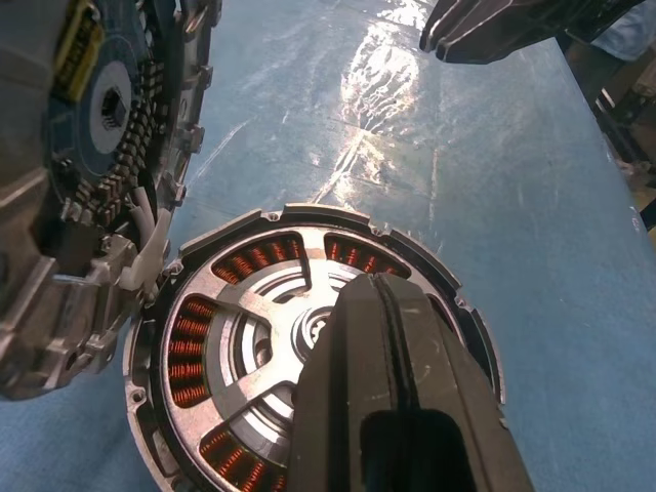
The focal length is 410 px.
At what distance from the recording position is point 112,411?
0.114m

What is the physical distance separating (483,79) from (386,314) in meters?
0.304

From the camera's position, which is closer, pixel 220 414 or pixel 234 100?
pixel 220 414

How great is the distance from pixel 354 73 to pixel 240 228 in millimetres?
204

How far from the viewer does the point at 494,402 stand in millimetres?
62

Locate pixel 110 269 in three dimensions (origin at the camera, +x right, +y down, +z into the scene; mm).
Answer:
(-43, 4, 77)

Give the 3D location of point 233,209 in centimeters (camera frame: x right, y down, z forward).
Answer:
(-4.3, -1.8, 17.5)

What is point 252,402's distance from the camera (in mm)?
93

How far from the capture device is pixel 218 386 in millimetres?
96

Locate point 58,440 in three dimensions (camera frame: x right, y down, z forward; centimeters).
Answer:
(-7.4, 5.1, 10.7)

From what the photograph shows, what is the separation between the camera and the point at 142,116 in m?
0.086

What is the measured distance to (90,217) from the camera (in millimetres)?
73

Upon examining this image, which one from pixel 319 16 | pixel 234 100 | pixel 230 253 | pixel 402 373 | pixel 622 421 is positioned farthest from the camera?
pixel 319 16

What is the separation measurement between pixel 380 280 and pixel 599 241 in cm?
18.2

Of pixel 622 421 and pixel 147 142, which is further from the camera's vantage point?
pixel 622 421

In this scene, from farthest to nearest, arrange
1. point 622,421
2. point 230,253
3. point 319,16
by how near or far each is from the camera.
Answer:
point 319,16, point 622,421, point 230,253

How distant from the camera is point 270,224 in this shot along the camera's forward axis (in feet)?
0.391

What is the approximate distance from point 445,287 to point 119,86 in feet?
0.310

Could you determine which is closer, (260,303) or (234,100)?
(260,303)

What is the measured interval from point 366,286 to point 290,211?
0.044m

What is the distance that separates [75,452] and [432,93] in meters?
0.278

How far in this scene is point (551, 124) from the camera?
0.963 ft

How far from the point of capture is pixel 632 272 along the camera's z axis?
205 mm
